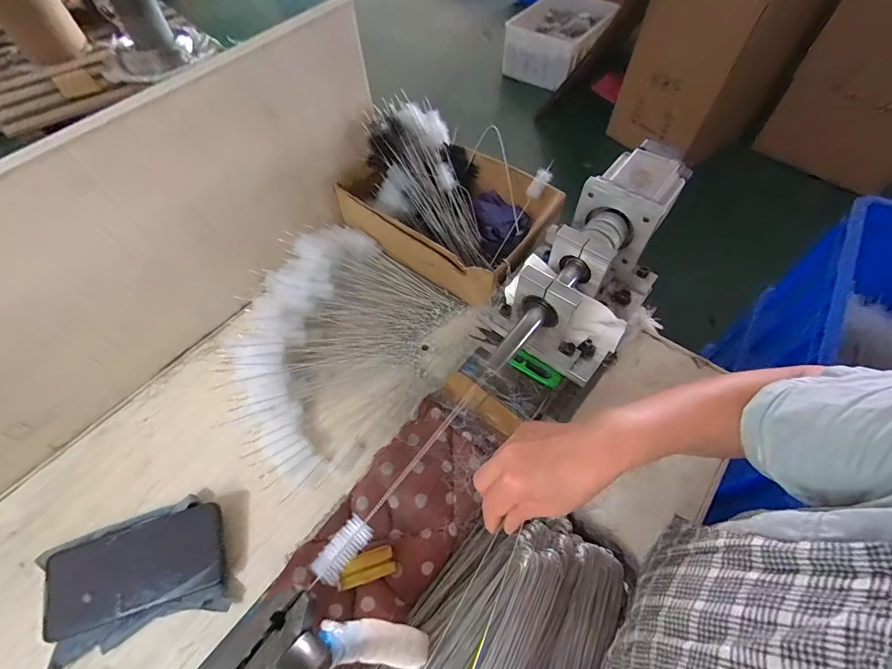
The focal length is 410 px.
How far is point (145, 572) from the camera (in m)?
0.392
